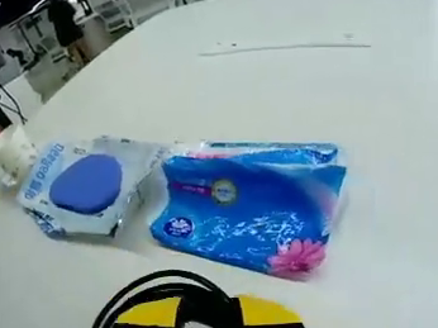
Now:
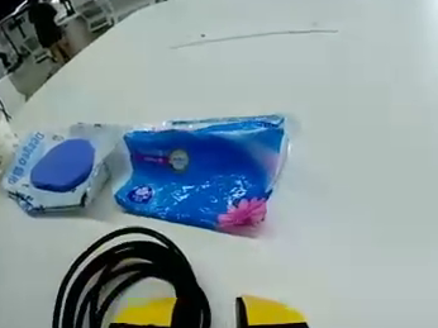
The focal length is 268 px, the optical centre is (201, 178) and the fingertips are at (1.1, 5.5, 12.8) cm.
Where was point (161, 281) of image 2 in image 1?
[204, 326]
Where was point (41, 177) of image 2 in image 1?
[61, 196]
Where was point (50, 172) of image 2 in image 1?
[71, 191]
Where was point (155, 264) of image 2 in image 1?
[196, 306]
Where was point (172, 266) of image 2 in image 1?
[216, 310]
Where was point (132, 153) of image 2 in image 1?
[170, 181]
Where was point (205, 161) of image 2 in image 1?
[254, 195]
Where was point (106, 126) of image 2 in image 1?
[136, 142]
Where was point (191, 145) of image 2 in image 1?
[238, 176]
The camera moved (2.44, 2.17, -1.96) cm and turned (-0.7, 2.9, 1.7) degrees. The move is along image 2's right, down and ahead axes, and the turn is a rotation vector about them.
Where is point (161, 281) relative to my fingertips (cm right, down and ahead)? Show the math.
In image 1: (204, 326)
Lens distortion: too large to triangulate
Depth by eye ~ 16.7 cm
Right of the camera ~ -2.6 cm
Down from the camera ~ 6.8 cm
From the fingertips = (right, down, depth) - fingertips = (-2.6, 6.8, 16.7) - (1.1, 5.5, 12.8) = (-3.7, 1.3, 3.9) cm
Between the fingers? no
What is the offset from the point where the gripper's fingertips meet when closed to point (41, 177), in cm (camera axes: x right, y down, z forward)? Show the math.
In image 1: (61, 196)
Lens distortion: too large to triangulate
Depth by eye ~ 28.3 cm
Right of the camera ~ -19.3 cm
Down from the camera ~ -0.1 cm
From the fingertips = (right, down, depth) - fingertips = (-19.3, -0.1, 28.3) - (1.1, 5.5, 12.8) = (-20.4, -5.6, 15.5) cm
Between the fingers? no
